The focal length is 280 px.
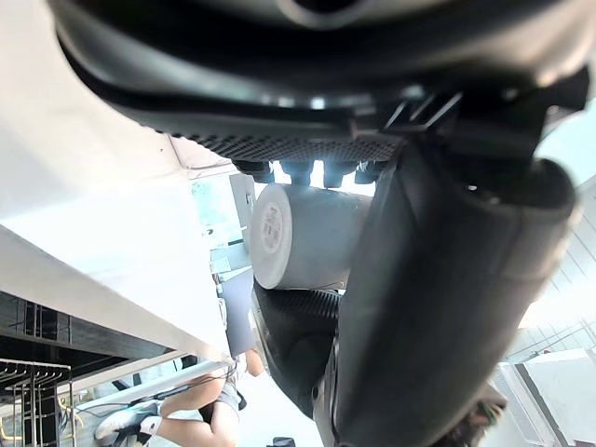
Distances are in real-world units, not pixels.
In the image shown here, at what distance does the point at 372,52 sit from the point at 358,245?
4.8cm

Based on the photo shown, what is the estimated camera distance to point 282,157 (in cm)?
8.3

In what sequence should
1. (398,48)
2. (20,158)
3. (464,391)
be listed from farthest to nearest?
(20,158)
(464,391)
(398,48)

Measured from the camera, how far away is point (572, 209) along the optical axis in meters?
0.041

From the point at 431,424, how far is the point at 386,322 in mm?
29

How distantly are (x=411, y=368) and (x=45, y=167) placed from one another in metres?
0.220

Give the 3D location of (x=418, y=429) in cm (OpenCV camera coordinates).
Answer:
(2.6, 4.7, 6.8)

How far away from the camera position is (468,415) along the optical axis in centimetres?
6.7

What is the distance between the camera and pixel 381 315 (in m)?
0.061

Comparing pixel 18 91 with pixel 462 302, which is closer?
pixel 462 302

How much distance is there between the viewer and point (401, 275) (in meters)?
0.056

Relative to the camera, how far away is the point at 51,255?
14.6 centimetres

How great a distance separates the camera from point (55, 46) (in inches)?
8.92

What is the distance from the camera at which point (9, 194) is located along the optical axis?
0.420 ft

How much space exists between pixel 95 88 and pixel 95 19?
2.3 centimetres

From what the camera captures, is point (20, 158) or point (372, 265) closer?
point (372, 265)

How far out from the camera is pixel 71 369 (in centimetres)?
52.7

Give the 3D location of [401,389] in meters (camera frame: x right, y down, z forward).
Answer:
(0.021, 0.035, 0.064)

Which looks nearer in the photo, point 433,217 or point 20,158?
point 433,217

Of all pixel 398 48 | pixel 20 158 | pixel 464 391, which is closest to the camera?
pixel 398 48

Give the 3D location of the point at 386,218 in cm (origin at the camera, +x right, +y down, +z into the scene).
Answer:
(1.6, -0.4, 5.7)

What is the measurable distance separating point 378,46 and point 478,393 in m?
0.071

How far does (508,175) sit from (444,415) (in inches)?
2.18
